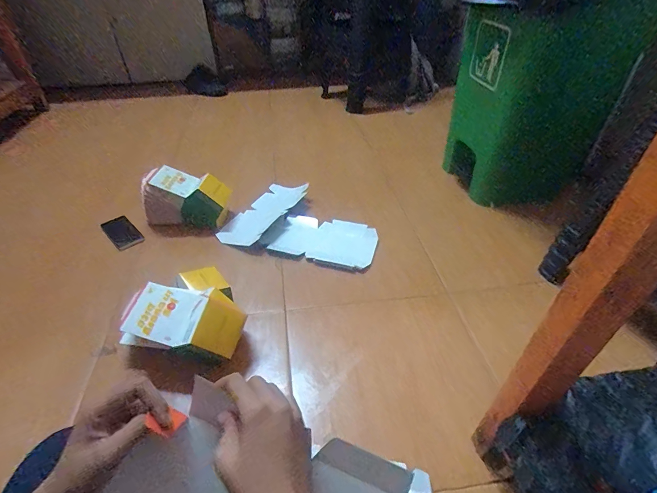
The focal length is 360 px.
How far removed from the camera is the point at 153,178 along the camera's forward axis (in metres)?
1.00

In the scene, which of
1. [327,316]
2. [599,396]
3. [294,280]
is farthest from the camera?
[294,280]

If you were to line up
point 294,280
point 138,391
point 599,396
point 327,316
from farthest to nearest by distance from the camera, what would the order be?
point 294,280, point 327,316, point 599,396, point 138,391

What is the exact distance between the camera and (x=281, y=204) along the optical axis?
1.10 m

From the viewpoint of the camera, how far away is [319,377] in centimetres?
68.3

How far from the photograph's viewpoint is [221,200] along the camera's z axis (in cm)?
104.5

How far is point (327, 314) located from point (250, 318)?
0.563 ft

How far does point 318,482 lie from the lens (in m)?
0.37

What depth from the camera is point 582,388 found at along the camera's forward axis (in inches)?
20.38

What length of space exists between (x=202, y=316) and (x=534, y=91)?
3.243ft

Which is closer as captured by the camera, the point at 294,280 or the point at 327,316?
the point at 327,316

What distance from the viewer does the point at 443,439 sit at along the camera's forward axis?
619mm

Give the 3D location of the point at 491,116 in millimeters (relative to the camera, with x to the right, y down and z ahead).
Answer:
(471, -377, 1064)

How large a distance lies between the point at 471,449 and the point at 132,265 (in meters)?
0.91

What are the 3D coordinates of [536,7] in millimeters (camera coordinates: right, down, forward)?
(471, -541, 840)

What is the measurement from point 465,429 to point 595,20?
92.4 cm

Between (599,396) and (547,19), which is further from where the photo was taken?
(547,19)

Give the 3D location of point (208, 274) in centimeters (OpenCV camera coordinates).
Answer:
(-28.7, 6.8, 84.6)

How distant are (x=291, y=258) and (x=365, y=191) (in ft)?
1.56

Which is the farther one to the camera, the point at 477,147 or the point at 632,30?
the point at 477,147

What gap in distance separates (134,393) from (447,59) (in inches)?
81.15

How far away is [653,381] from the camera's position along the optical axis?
0.52 metres

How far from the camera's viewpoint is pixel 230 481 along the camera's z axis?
0.937ft
